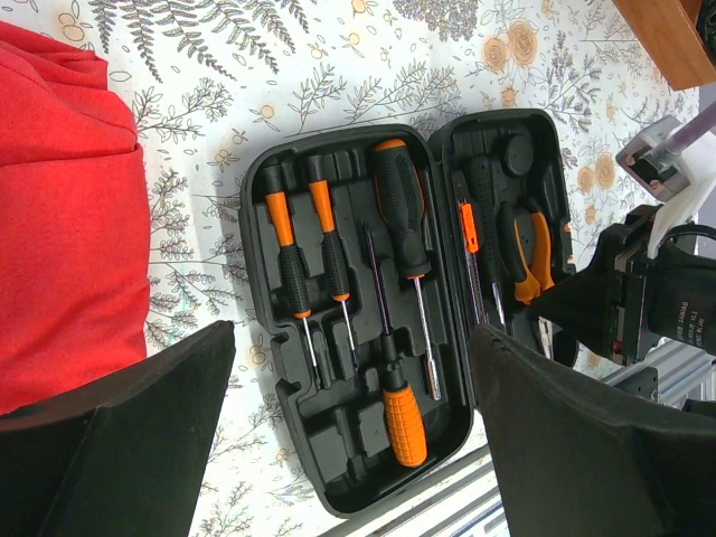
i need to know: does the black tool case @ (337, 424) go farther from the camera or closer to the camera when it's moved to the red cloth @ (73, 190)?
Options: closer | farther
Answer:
closer
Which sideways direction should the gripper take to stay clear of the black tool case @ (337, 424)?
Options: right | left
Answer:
right
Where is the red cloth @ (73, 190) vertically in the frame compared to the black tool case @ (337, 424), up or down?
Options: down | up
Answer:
up
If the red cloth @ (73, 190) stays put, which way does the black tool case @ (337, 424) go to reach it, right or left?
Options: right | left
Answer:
left
